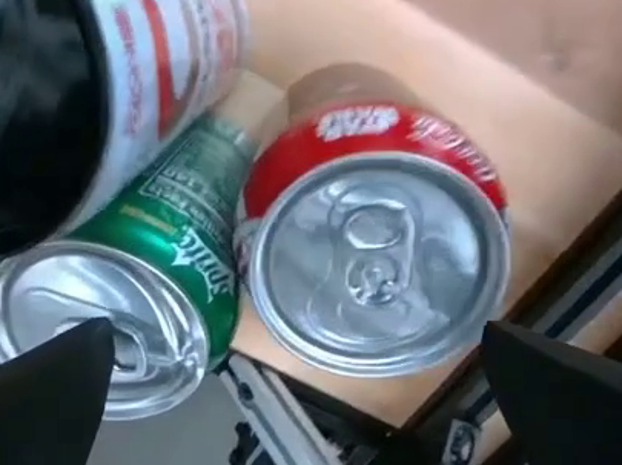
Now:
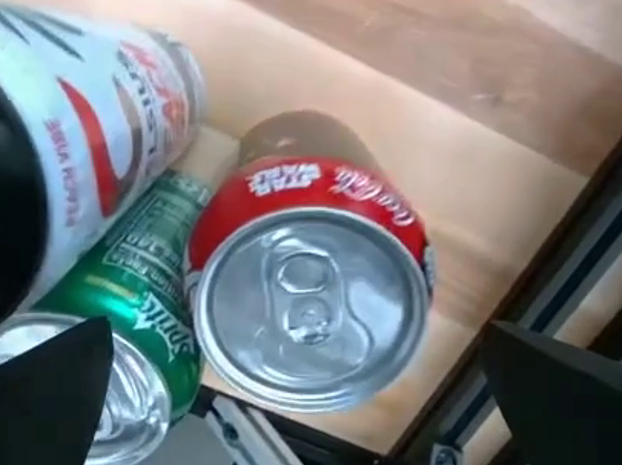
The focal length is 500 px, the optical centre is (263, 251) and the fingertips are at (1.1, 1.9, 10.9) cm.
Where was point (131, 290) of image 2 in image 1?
[169, 224]
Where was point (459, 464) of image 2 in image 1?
[477, 442]
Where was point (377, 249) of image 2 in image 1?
[455, 206]
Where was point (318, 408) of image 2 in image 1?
[371, 374]
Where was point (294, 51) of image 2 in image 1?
out of view
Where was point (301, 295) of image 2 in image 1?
[368, 251]
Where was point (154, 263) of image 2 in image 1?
[193, 198]
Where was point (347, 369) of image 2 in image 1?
[409, 334]
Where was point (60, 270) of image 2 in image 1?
[110, 191]
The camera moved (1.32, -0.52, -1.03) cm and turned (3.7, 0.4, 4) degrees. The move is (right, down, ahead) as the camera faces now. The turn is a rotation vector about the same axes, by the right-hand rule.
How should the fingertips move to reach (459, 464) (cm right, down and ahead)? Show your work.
Same point in image 1: (477, 442)
Lens distortion: small
Without the rotation = (477, 442) rotated by (-3.7, -0.4, -4) degrees = (493, 463)
Disparity in x = 493 − 459 = 34 px
Pixels from centre = 493 − 263 = 230 px
Depth = (focal length × move right − pixels from centre × move ahead) ÷ disparity = (500 × 1.32 − 230 × (-1.03)) ÷ 34 = (660 − (-236.9)) ÷ 34 = 896.9 ÷ 34 = 26.4 cm
Right of the camera ≈ 10.5 cm
Down from the camera ≈ 11.3 cm
Offset = (right, down, depth) − fingertips = (10.5, 11.3, 26.4) − (1.1, 1.9, 10.9) = (9.4, 9.4, 15.5) cm
Would closing now pinch that exact spot? no
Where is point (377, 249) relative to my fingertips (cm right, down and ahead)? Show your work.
Same point in image 1: (455, 206)
Lens distortion: small
Without the rotation = (455, 206) rotated by (-3.7, -0.4, -4) degrees = (448, 225)
Disparity in x = 448 − 377 = 71 px
Pixels from centre = 448 − 263 = 185 px
Depth = (focal length × move right − pixels from centre × move ahead) ÷ disparity = (500 × 1.32 − 185 × (-1.03)) ÷ 71 = (660 − (-190.55)) ÷ 71 = 850.55 ÷ 71 = 12.0 cm
Right of the camera = (x − centre x) × depth ÷ focal length = (377 − 263) × 12.0 ÷ 500 = 2.7 cm
Down from the camera = (y − centre y) × depth ÷ focal length = (249 − 251) × 12.0 ÷ 500 = 0.0 cm
Offset = (right, down, depth) − fingertips = (2.7, 0.0, 12.0) − (1.1, 1.9, 10.9) = (1.6, -1.9, 1.1) cm
Would closing now pinch that exact spot? no
